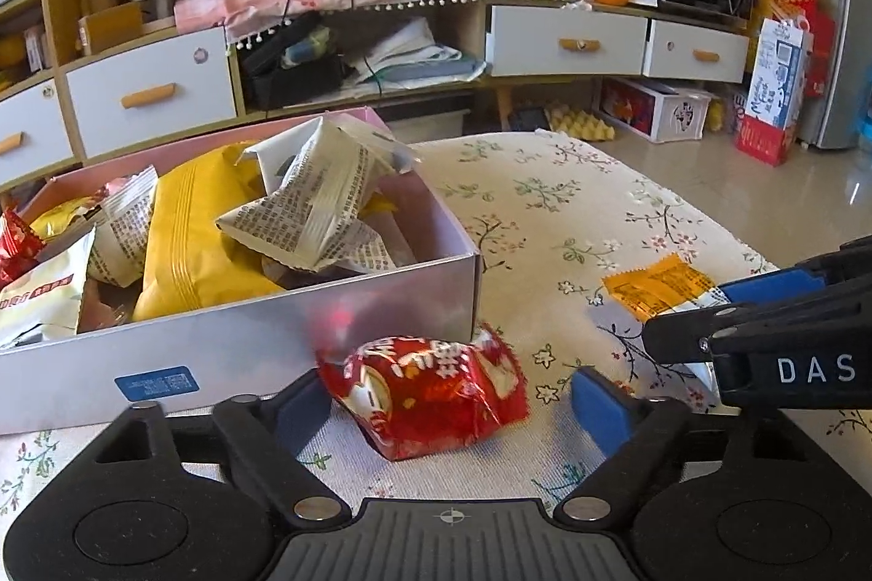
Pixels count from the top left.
The distance of the floral cloth located at <556, 215> from the cardboard box located at <194, 359> is about 21.2 cm.
At its longest, the red foil snack packet located at <416, 396> measures roughly 5.6 cm.
